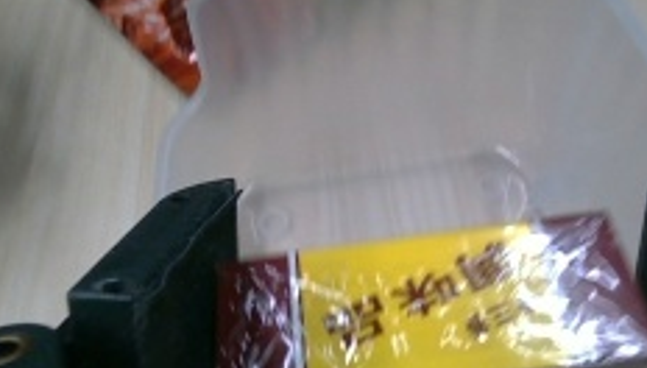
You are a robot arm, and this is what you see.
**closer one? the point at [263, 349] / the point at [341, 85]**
The point at [263, 349] is closer.

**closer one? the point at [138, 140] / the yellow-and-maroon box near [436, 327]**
The yellow-and-maroon box near [436, 327] is closer.

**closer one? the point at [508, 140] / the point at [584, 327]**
The point at [584, 327] is closer.

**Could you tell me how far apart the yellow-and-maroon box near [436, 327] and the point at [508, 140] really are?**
Somewhere around 191 mm.

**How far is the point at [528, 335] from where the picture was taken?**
Looks like 68 mm.

